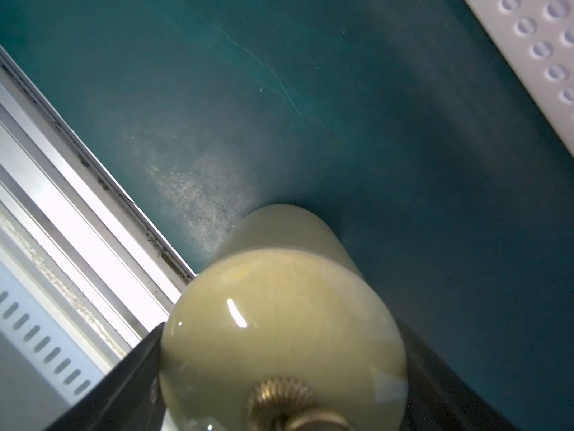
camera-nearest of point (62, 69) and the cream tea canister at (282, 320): The cream tea canister at (282, 320)
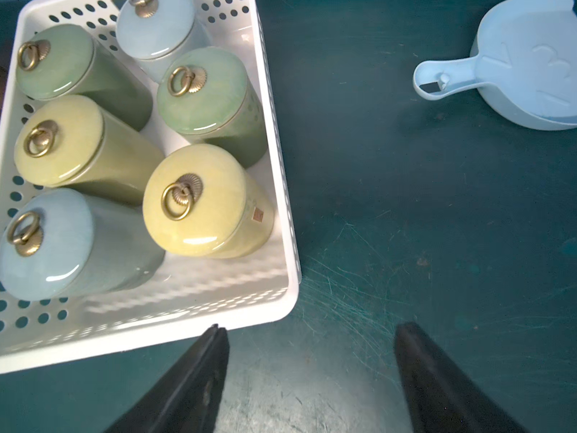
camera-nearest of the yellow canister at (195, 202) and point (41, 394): The yellow canister at (195, 202)
